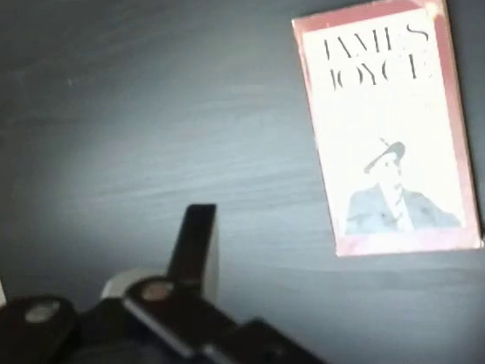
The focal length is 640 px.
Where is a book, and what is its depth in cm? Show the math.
Position in the image: (373, 46)
Edge pixels: (366, 3), (415, 251)
Apparent size = sqrt((415 - 366)^2 + (251 - 3)^2) = 253 px
Real size ≈ 18.5 cm
Distance = focal length * real size / apparent size = 640 * 18.5 / 253 = 46.8 cm
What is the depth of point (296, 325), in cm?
53.6
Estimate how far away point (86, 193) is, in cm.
58.3
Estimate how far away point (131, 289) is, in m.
0.115
